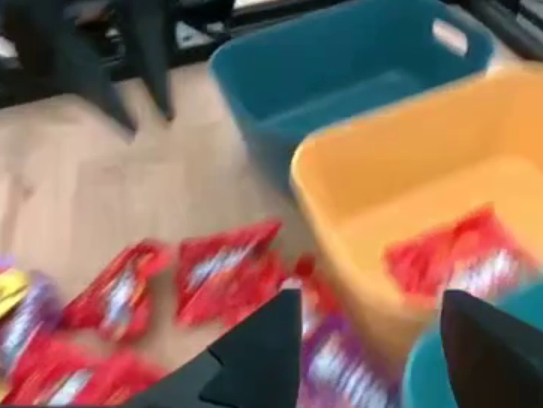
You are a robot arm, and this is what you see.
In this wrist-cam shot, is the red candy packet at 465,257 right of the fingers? yes
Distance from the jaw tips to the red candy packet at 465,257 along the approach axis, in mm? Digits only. 190
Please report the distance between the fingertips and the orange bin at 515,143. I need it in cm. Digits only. 30.2
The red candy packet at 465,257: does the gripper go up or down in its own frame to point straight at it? down
